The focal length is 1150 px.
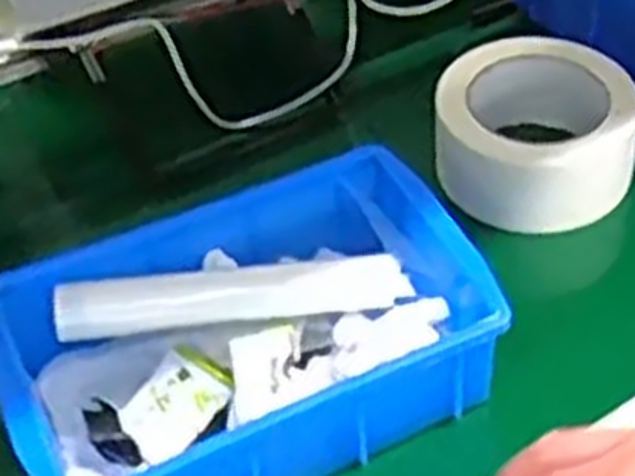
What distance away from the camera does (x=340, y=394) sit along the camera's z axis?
49.8cm

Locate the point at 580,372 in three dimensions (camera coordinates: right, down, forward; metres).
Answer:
(0.153, 0.079, 0.662)

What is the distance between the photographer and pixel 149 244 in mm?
564

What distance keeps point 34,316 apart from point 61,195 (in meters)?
0.203

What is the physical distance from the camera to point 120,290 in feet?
1.780

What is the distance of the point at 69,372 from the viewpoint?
1.821 feet

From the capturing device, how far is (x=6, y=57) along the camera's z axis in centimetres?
65.2

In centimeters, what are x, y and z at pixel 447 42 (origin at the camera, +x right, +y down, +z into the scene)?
(8.6, -13.0, 75.4)

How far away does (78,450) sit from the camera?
0.530m

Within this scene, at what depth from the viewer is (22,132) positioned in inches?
29.01

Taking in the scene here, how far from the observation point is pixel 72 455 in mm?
529

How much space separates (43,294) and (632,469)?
30.3 centimetres

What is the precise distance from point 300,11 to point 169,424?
0.280 meters

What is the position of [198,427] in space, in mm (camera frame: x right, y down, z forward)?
(-50, 82, 530)

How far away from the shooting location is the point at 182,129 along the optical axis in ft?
2.263

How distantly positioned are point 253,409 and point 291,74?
324 millimetres
